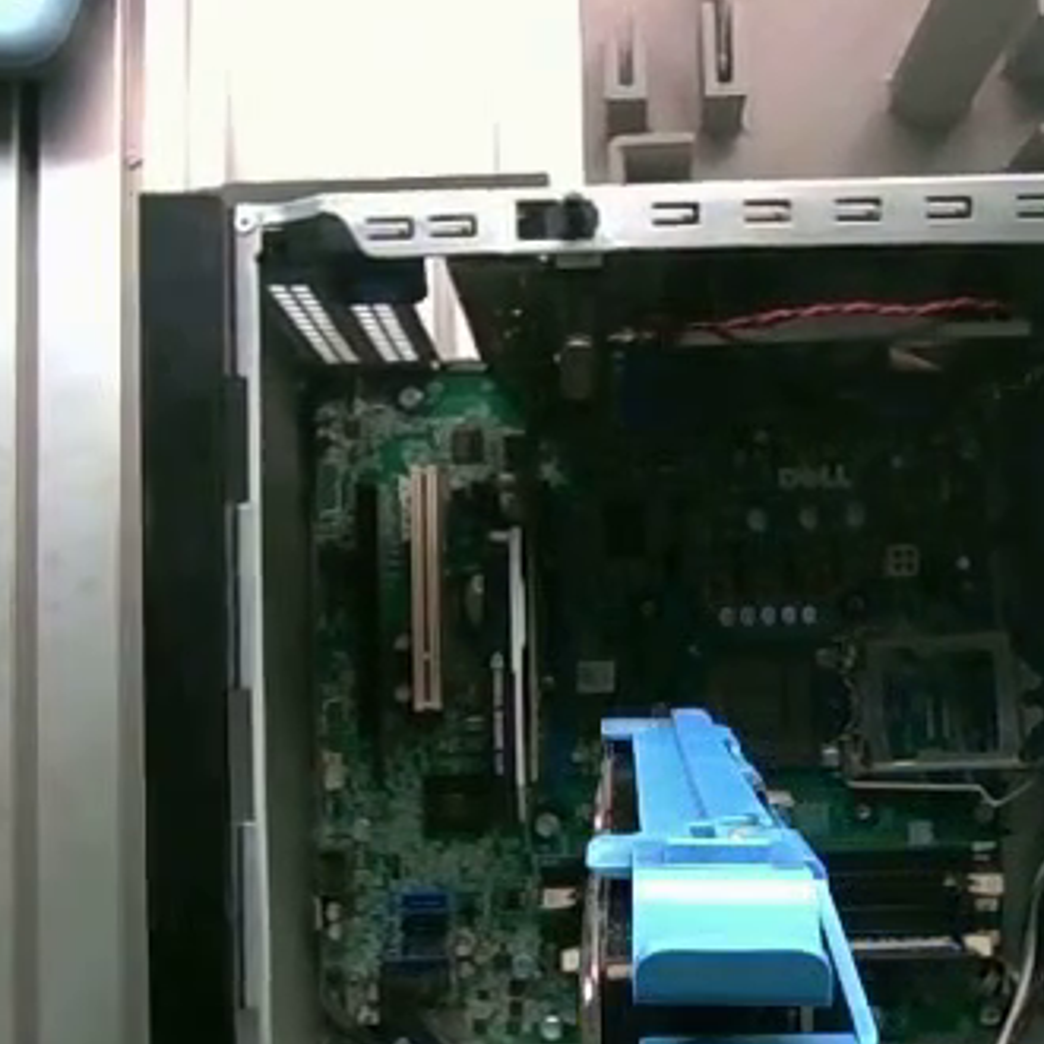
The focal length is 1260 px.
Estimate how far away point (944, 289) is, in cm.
32.5
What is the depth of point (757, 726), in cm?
45.0
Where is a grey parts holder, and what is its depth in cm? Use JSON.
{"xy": [792, 23], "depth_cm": 47.4}
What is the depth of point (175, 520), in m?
0.29
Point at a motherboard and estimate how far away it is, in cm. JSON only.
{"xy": [637, 539], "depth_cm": 45.3}
